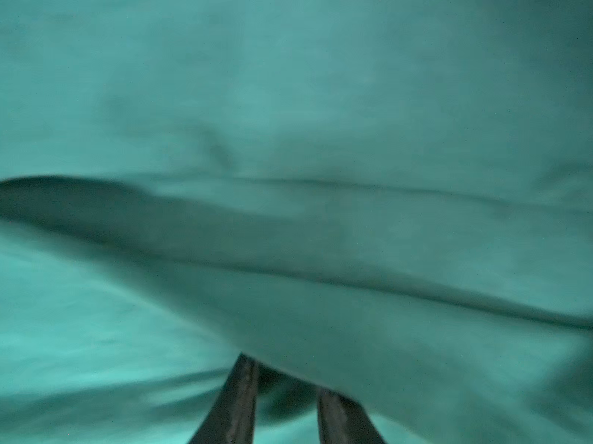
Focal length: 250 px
What depth does the camera see pixel <510, 211> at, in millimeters? Digits only.
Answer:
102
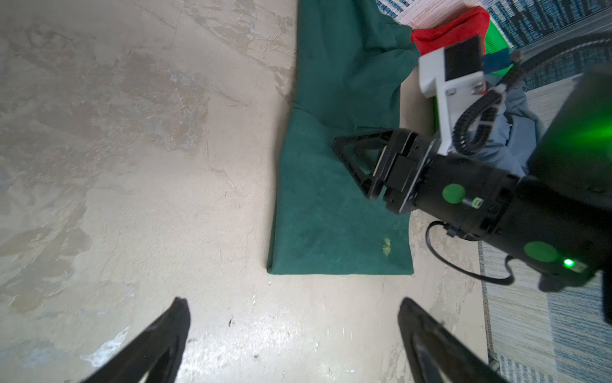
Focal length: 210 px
What depth does the camera see pixel <521, 292> at, in millimeters? Digits only.
Answer:
523
